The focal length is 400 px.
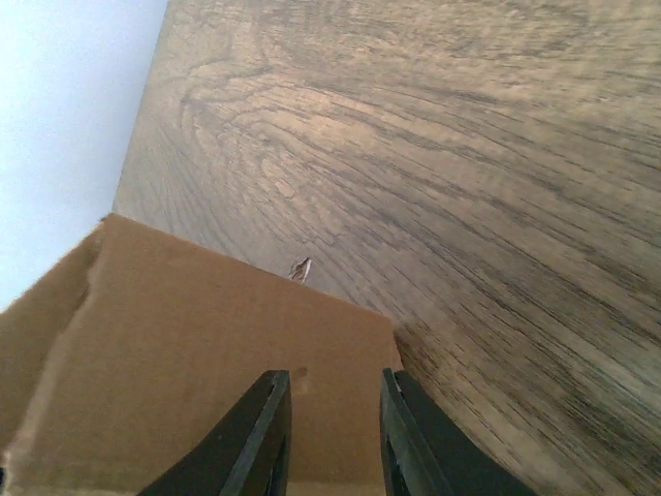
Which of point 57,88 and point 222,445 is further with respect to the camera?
point 57,88

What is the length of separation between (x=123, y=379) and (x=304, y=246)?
0.400 feet

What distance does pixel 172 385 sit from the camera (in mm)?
83

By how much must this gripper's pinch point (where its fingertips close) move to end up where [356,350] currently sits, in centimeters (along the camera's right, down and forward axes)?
(0.7, -0.4, 2.6)

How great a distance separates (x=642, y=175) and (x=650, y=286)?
0.084 feet

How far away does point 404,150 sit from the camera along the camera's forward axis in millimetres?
151

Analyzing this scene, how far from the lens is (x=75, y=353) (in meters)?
0.076

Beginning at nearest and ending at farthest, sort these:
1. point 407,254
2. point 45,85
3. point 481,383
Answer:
1. point 481,383
2. point 407,254
3. point 45,85

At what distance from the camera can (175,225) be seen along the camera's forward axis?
356mm

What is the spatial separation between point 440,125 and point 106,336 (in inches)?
4.67

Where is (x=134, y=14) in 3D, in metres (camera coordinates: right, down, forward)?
(-0.273, -0.328, 0.561)

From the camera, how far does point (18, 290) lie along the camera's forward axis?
0.653m

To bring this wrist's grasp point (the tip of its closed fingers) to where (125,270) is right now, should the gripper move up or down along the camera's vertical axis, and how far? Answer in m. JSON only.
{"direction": "up", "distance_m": 0.029}

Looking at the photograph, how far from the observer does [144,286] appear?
9.0 cm

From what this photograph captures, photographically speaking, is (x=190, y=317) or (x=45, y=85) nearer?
(x=190, y=317)

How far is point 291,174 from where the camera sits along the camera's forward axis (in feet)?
0.697

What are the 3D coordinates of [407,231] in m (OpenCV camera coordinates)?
(0.028, -0.006, 0.144)

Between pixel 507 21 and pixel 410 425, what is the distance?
4.85 inches

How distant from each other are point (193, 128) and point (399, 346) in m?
0.294

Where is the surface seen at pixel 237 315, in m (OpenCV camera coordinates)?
(-0.023, 0.017, 0.100)

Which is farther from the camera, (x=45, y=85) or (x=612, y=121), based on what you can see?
(x=45, y=85)

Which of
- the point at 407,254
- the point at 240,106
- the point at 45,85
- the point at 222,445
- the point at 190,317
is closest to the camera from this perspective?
the point at 222,445

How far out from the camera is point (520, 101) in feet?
0.386

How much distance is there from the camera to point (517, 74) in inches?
4.69

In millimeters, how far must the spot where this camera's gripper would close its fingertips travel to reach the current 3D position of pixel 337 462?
19

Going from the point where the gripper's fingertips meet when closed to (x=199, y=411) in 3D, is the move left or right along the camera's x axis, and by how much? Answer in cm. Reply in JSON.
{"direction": "left", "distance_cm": 2.9}

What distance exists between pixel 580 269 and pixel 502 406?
0.137 ft
